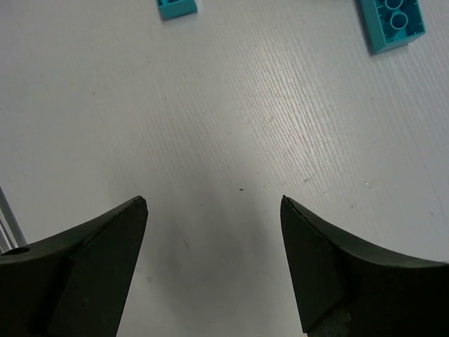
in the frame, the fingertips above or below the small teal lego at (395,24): below
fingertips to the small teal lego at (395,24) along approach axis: 6.0 in
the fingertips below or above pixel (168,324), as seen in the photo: above
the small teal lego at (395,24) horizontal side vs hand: right
